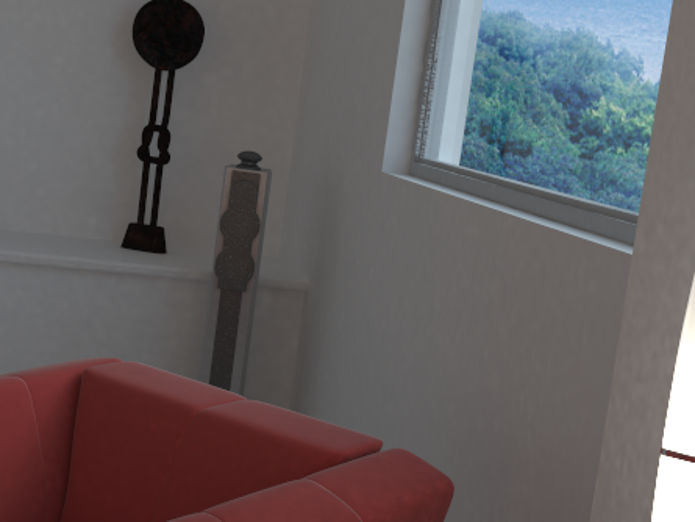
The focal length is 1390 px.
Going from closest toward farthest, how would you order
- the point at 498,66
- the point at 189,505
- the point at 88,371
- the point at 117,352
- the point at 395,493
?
the point at 395,493
the point at 189,505
the point at 88,371
the point at 498,66
the point at 117,352

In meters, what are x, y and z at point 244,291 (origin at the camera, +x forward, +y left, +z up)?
(5.55, 0.42, -0.12)

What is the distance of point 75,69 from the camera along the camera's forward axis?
20.3 ft

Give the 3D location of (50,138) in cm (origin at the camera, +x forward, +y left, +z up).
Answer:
(620, 135, 56)

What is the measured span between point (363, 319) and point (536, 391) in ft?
5.25

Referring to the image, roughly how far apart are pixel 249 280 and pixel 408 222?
1058 mm

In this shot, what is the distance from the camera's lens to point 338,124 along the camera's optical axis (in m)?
5.73

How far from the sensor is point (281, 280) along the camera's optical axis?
19.4 feet

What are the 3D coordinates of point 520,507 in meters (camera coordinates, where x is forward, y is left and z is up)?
(3.60, -0.44, -0.63)

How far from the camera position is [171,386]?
10.7 feet

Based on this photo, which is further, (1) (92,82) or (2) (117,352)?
(1) (92,82)

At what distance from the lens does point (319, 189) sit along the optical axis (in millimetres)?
5921

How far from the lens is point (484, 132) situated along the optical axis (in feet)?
14.6

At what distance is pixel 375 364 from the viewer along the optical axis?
4907 millimetres

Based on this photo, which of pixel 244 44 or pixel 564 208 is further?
pixel 244 44

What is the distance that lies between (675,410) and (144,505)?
151 centimetres

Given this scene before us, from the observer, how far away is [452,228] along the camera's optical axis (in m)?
4.28

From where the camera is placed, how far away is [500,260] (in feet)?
12.7

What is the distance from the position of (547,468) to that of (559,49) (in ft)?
3.99

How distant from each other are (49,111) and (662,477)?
4710 millimetres

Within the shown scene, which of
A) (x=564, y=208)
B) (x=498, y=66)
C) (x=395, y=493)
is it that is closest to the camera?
(x=395, y=493)

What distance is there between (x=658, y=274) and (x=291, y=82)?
4.02 m
